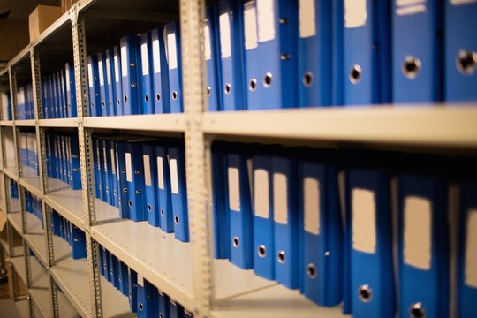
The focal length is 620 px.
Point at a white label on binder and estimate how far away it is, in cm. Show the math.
Pixel: (417, 232)
Edges: (415, 196), (419, 268)
Size in the image = sqrt((419 - 415)^2 + (268 - 196)^2) = 72 px
Actual size: about 14.1 cm
Depth = focal length * actual size / size in the image = 620 * 14.1 / 72 = 121.4 cm
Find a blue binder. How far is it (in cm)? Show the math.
Pixel: (320, 233)
Edges: (316, 162), (325, 306)
Size in the image = sqrt((325 - 316)^2 + (306 - 162)^2) = 144 px
Actual size: about 32.4 cm
Depth = focal length * actual size / size in the image = 620 * 32.4 / 144 = 139.5 cm
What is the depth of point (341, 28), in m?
1.314
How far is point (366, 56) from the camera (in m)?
1.261
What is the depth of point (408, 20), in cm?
118.2
